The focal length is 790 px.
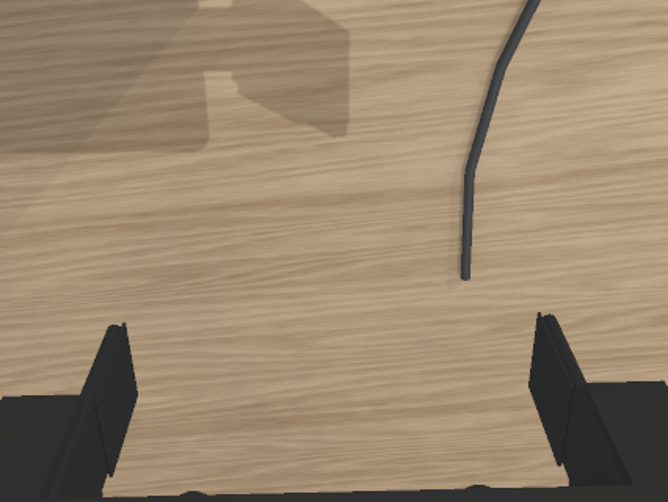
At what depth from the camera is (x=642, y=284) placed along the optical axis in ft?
0.83

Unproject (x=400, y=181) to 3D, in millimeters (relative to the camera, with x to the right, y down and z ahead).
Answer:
(20, -21, 236)

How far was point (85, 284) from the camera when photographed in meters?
0.26

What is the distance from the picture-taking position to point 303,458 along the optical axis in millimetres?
295

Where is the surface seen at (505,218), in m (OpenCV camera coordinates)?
(0.052, -0.010, 0.242)

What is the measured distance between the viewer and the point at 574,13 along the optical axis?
8.28 inches

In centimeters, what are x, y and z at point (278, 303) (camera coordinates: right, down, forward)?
(-1.8, 1.7, 25.9)

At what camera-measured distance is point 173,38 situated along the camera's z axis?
21.5 centimetres

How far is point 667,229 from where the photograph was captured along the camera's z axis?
243 mm

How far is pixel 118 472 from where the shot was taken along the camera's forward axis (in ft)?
0.98

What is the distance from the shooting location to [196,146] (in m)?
0.23

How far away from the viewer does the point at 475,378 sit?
0.27m
